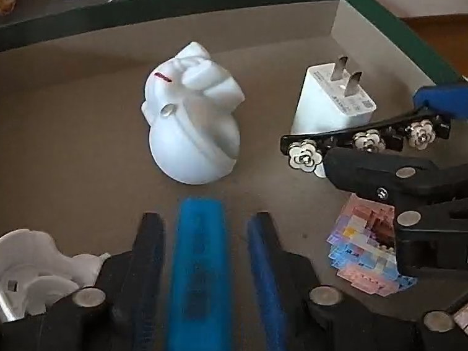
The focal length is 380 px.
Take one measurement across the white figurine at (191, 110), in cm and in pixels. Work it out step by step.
Physical size ≈ 7.3 cm
Opposite edges: (184, 183), (198, 43)
Size in pixels = √((198 - 184)² + (183 - 43)²) = 141 px
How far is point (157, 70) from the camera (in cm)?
19.6
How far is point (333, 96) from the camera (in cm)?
18.2
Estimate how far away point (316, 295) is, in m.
0.074
